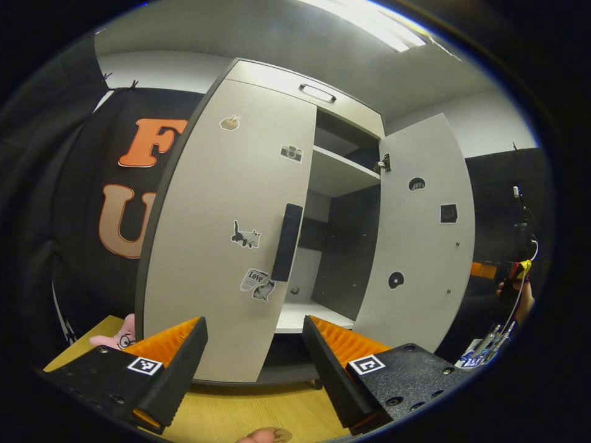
| measured depth of the spot at pixel (85,229) | 0.435 m. |
| the spot at pixel (164,282) vs the spot at pixel (135,96) closest | The spot at pixel (164,282). |
| the spot at pixel (334,211) vs the spot at pixel (325,107) nearer | The spot at pixel (325,107). |
| camera range to the spot at pixel (183,303) | 0.272 m. |
| d(the spot at pixel (334,211), the spot at pixel (183,303)) | 0.592 m. |
| the spot at pixel (381,132) z distance from camera | 0.541 m. |
